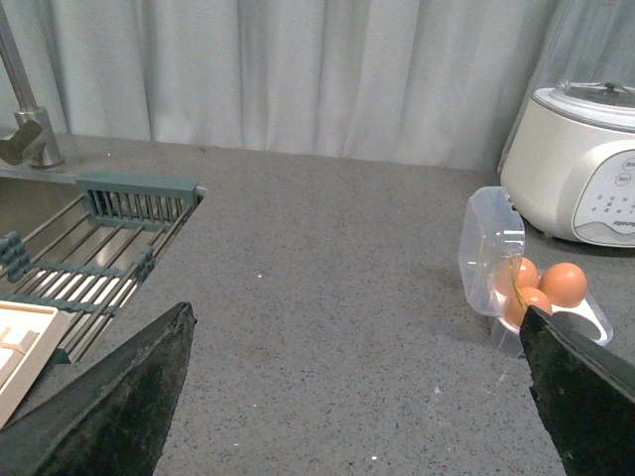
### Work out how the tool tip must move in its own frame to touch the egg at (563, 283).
Right: 0.233 m, down: 0.160 m, forward: 0.237 m

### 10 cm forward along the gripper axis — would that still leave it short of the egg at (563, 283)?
Yep

